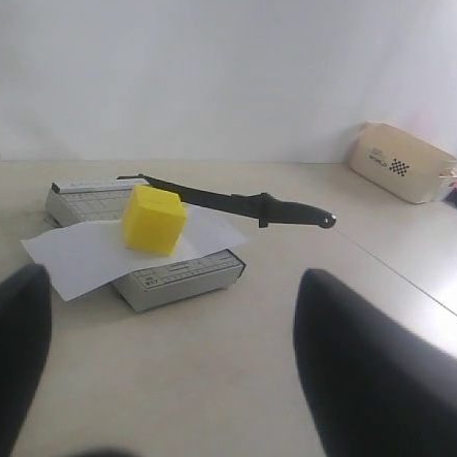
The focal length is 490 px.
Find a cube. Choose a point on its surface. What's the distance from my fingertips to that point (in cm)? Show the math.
Where the fingertips would meet: at (175, 303), depth: about 12.1 cm
Cube: at (155, 215), depth: about 59.3 cm
Forward = object depth - fingertip depth = 59.3 - 12.1 = 47.2 cm
Right of the fingertips: about -2.5 cm
Down from the fingertips: about 0.5 cm
Total distance = sqrt(forward^2 + right^2 + down^2) = sqrt(47.2^2 + (-2.5)^2 + 0.5^2) = 47.3 cm
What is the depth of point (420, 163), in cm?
132.6
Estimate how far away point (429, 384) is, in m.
0.070
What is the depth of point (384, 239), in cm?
103.9
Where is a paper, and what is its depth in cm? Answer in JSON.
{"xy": [84, 255], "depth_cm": 57.5}
